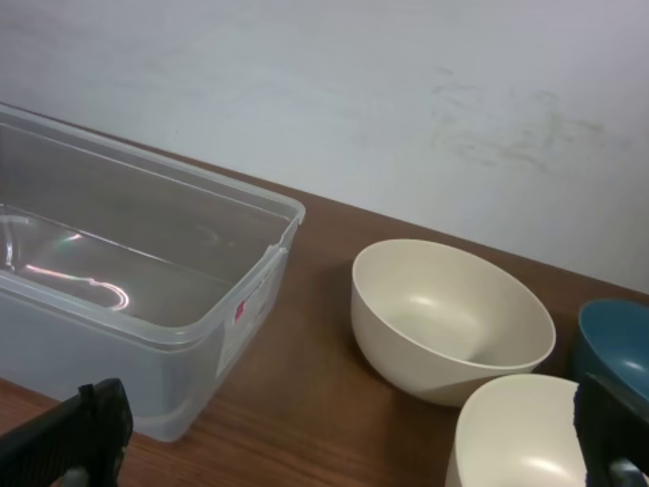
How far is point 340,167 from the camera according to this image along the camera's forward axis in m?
0.623

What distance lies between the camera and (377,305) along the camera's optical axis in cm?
41.3

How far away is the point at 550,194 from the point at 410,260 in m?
0.280

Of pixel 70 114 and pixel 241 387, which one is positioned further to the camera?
pixel 70 114

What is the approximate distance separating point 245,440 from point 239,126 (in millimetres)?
462

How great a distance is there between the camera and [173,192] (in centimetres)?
38.2

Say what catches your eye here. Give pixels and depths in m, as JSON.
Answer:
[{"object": "container", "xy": [89, 271], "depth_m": 0.385}]

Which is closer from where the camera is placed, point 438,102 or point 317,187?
point 438,102

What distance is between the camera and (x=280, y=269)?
0.334 metres

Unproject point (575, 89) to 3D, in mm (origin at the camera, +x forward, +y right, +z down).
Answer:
(518, 305, -187)

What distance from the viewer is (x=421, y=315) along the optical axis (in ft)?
1.413

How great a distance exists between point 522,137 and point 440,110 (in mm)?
112

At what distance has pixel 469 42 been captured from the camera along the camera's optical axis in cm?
52.1

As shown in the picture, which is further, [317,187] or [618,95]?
[317,187]

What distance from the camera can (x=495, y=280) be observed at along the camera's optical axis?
408 mm

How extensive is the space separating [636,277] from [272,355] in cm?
54.6

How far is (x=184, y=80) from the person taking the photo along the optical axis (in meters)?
0.618

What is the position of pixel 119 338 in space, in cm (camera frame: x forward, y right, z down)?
(21.1, -9.7, 4.5)
